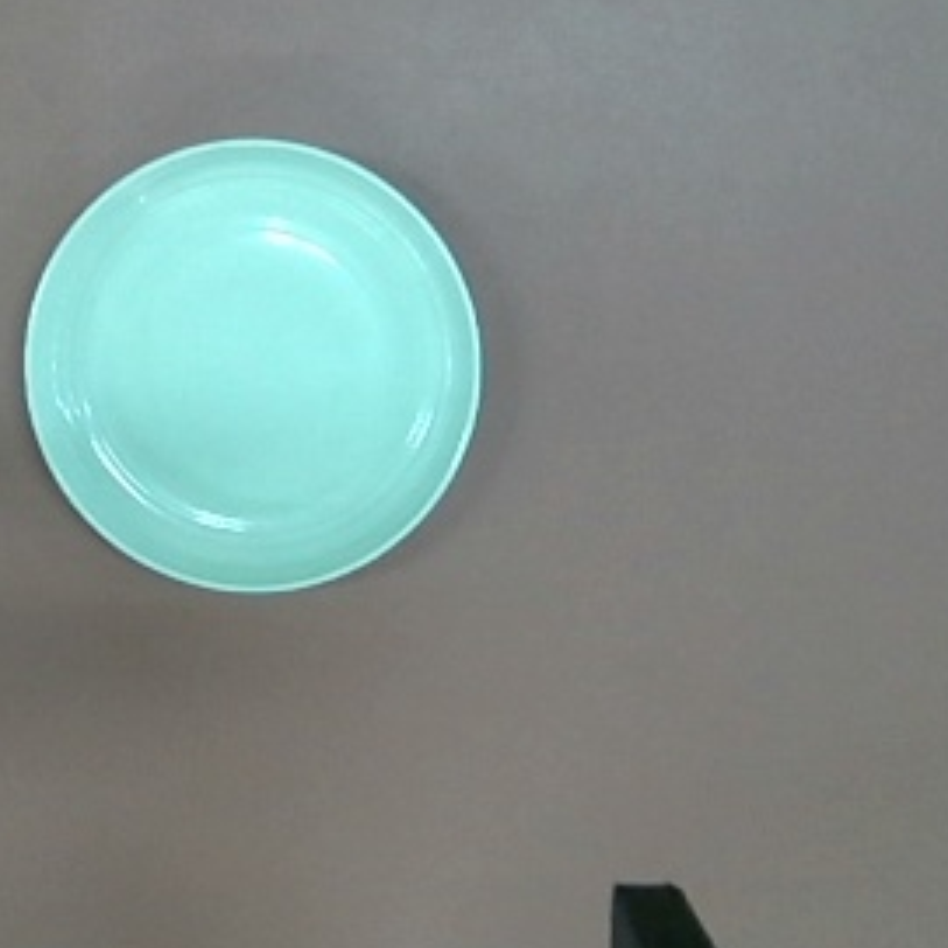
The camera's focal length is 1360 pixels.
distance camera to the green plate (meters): 0.609
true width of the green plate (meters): 0.197
